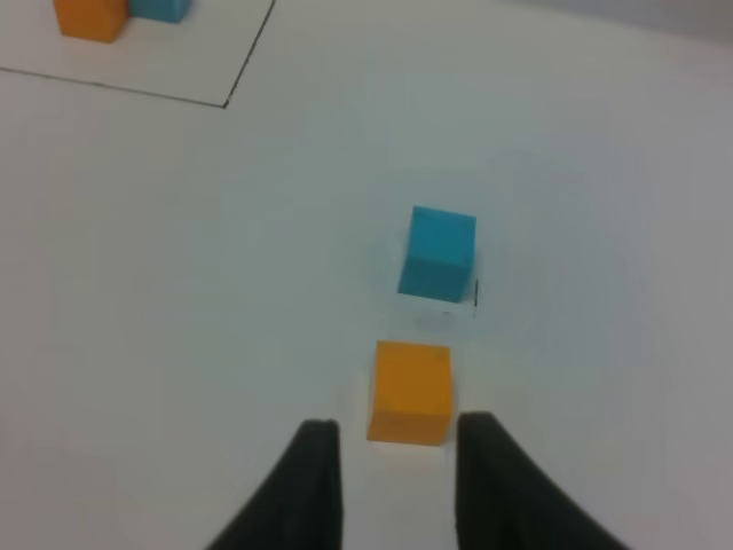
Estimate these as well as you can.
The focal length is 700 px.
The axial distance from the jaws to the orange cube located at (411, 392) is 7.9 inches.
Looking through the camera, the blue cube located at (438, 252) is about 16.2 inches away.
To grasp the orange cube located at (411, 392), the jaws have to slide right.
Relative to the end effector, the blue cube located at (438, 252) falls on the right.
